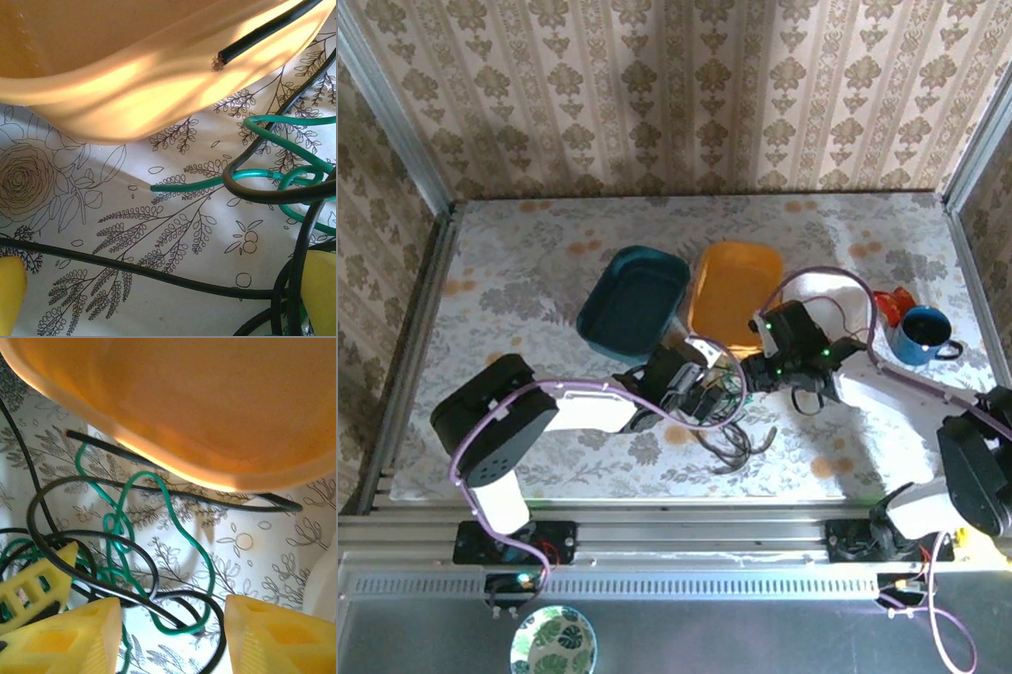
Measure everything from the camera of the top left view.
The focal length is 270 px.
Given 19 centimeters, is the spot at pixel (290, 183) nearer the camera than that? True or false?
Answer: true
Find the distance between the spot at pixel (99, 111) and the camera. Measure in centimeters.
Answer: 8.5
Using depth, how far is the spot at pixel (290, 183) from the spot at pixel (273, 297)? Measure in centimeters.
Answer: 4.4
